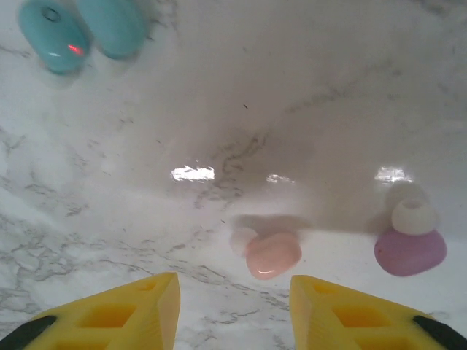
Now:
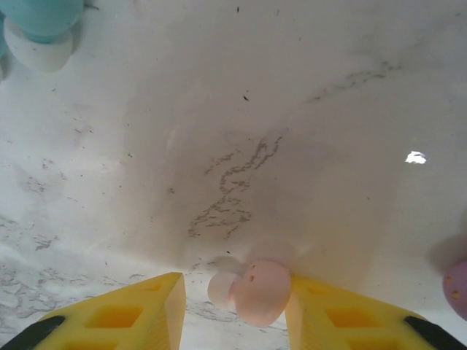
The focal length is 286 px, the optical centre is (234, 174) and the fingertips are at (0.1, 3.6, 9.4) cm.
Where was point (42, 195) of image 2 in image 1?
[83, 169]
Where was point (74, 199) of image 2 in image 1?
[108, 173]
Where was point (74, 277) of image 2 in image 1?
[94, 241]
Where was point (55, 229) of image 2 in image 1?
[86, 198]
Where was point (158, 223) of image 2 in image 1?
[172, 196]
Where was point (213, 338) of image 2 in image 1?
[204, 300]
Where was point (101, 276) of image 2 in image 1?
[118, 241]
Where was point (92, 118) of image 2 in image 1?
[134, 112]
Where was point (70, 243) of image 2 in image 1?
[96, 211]
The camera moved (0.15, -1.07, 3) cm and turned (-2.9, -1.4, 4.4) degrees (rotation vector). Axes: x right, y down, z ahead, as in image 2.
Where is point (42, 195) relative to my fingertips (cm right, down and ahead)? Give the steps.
In image 1: (83, 169)
Lens distortion: small
With the camera's turn undone = (83, 169) rotated by (2.9, 1.4, -4.4) degrees = (91, 166)
Parallax in x = 91 - 42 = 49 px
Pixels from centre = 91 - 234 = -143 px
Depth = (focal length × move right - pixels from centre × move ahead) / parallax = (286 × 0.15 - (-143) × 3) / 49 = (42.9 - (-429)) / 49 = 471.9 / 49 = 9.6 cm
Right of the camera = (x - centre x) × depth / focal length = (42 - 234) × 9.6 / 286 = -6.4 cm
Down from the camera = (y - centre y) × depth / focal length = (195 - 174) × 9.6 / 286 = 0.7 cm
Offset = (right, down, depth) - fingertips = (-6.4, 0.7, 9.6) - (0.1, 3.6, 9.4) = (-6.5, -2.9, 0.2) cm
Between the fingers? no
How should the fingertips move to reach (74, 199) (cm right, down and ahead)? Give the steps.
In image 1: (108, 173)
Lens distortion: small
With the camera's turn undone = (108, 173) rotated by (2.9, 1.4, -4.4) degrees = (116, 168)
Parallax in x = 116 - 74 = 42 px
Pixels from centre = 116 - 234 = -118 px
Depth = (focal length × move right - pixels from centre × move ahead) / parallax = (286 × 0.15 - (-118) × 3) / 42 = (42.9 - (-354)) / 42 = 396.9 / 42 = 9.4 cm
Right of the camera = (x - centre x) × depth / focal length = (74 - 234) × 9.4 / 286 = -5.3 cm
Down from the camera = (y - centre y) × depth / focal length = (199 - 174) × 9.4 / 286 = 0.8 cm
Offset = (right, down, depth) - fingertips = (-5.3, 0.8, 9.4) - (0.1, 3.6, 9.4) = (-5.4, -2.8, 0.0) cm
Between the fingers? no
